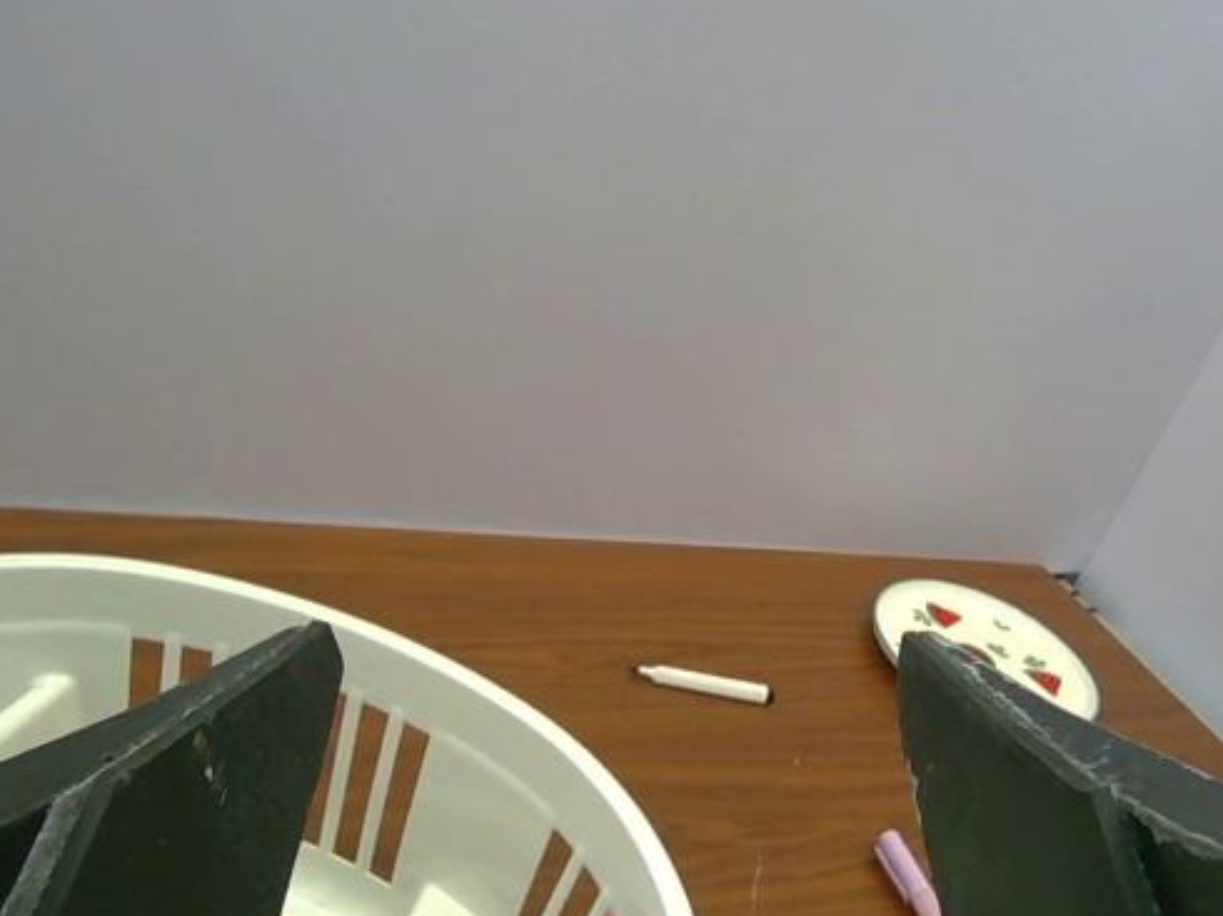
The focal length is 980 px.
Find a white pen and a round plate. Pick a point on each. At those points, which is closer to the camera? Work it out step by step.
White pen: pixel (720, 687), depth ~ 72.8 cm
Round plate: pixel (977, 620), depth ~ 91.7 cm
Comparison: 72.8 < 91.7
Closer to the camera: white pen
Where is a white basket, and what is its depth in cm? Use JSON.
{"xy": [515, 824], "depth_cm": 43.2}
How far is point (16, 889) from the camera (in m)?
0.075
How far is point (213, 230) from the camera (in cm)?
63.7
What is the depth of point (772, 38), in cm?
68.2
